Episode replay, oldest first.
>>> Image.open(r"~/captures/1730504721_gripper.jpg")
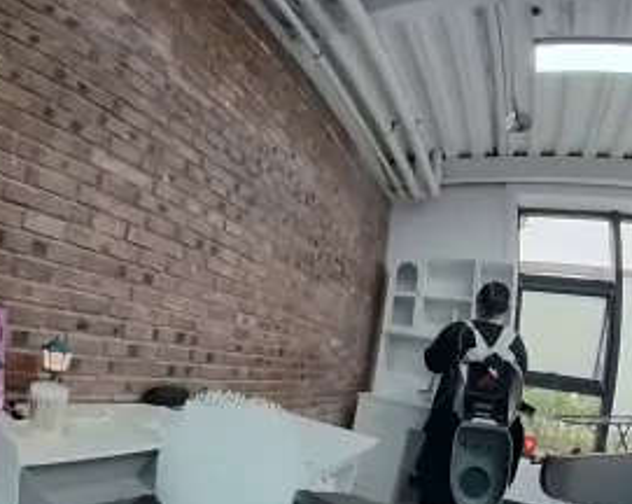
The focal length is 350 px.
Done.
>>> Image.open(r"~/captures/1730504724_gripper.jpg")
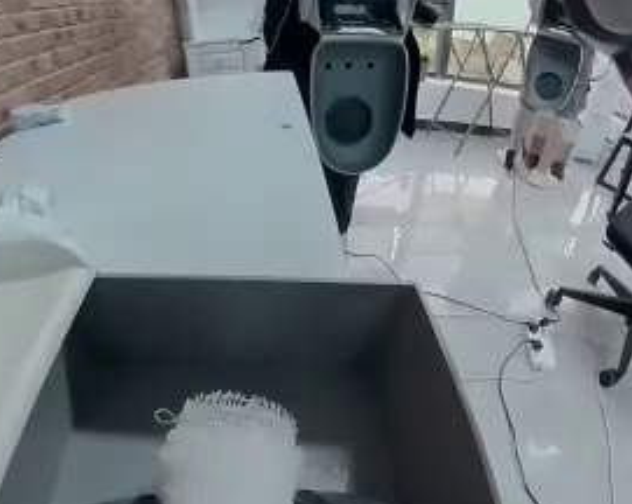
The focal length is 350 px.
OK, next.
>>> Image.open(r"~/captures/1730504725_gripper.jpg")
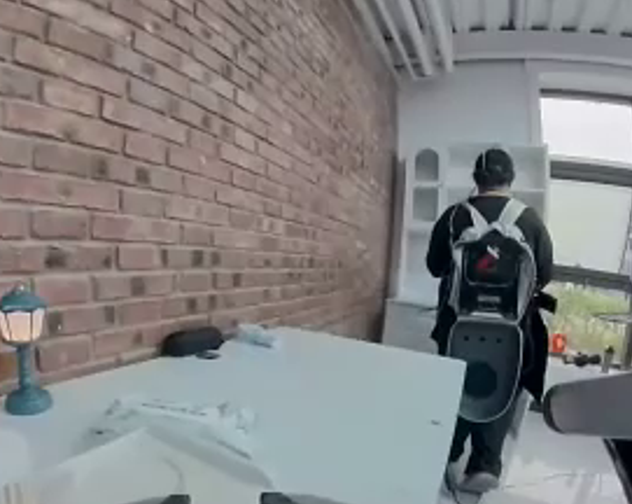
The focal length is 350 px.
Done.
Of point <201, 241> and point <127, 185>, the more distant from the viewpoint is point <201, 241>.
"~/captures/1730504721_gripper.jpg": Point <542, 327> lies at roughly 3.1 meters from the camera.
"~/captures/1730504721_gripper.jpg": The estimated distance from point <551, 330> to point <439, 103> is 2.1 meters.
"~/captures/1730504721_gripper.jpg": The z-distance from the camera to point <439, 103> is 2.8 meters.
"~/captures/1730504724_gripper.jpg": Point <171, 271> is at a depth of 0.2 meters.
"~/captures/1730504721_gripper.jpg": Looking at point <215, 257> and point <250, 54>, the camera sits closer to point <215, 257>.
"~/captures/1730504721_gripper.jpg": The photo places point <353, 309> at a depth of 2.7 meters.
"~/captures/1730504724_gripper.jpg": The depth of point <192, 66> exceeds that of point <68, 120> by 1.4 meters.
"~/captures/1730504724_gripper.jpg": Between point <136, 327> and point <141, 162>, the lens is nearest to point <136, 327>.
